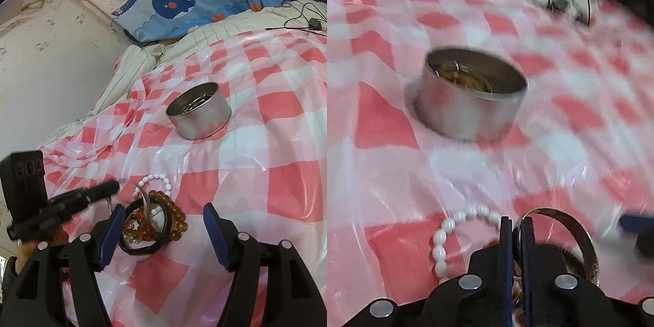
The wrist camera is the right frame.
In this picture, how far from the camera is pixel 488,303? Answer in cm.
The depth is 7.3cm.
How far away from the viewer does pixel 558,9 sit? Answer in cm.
The camera is 68.5cm from pixel 558,9.
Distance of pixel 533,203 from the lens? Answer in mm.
Around 217mm.
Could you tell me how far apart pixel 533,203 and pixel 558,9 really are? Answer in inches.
Estimated: 26.3in.
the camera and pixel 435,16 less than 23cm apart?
No
